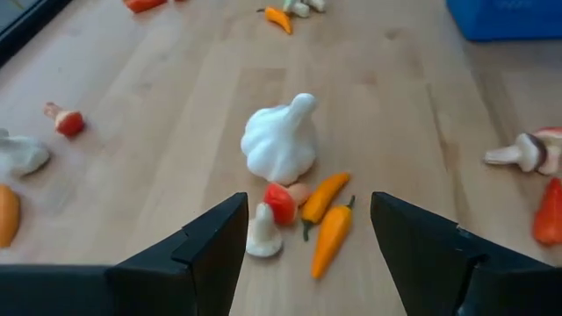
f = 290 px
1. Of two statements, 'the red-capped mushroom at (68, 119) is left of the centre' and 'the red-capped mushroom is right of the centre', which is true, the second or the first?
the first
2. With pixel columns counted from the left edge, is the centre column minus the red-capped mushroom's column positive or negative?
positive
